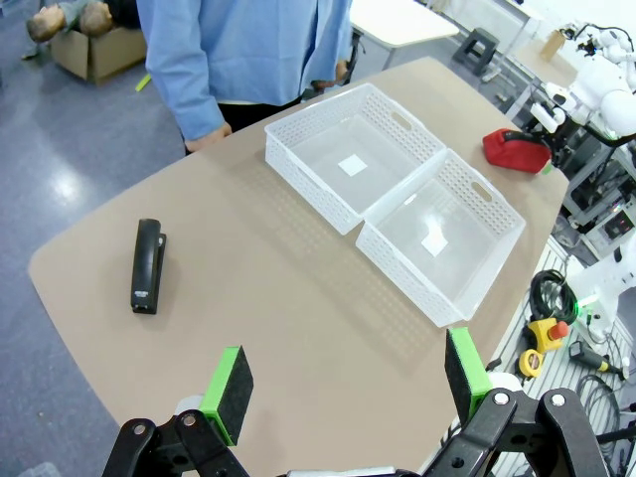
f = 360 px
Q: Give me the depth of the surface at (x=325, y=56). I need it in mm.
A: About 729 millimeters.
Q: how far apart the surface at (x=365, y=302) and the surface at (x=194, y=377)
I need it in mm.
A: About 266 millimeters.
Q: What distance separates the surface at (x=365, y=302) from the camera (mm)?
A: About 530 millimeters.
